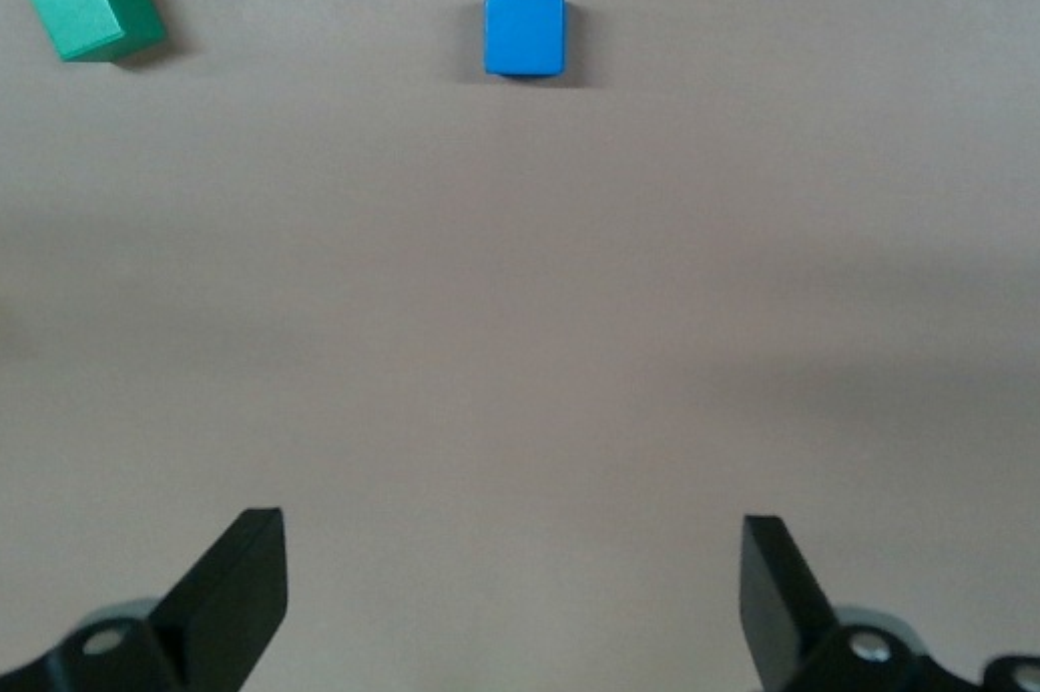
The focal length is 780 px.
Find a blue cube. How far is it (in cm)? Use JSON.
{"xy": [527, 35], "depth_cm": 47.7}
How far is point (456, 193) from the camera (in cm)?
55.7
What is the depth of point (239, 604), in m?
0.13
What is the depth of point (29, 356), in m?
0.60
